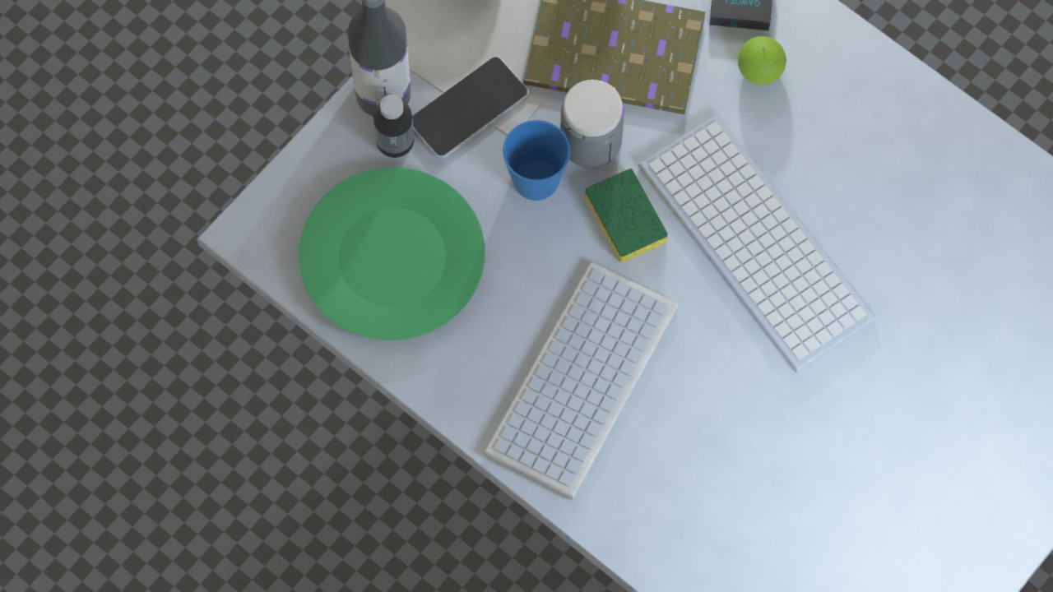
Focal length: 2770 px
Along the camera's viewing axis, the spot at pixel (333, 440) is 4.3 meters out.
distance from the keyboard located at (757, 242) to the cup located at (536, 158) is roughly 0.3 meters
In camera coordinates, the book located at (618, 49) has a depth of 3.8 meters.
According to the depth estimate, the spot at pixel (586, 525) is 3.6 meters from the camera.
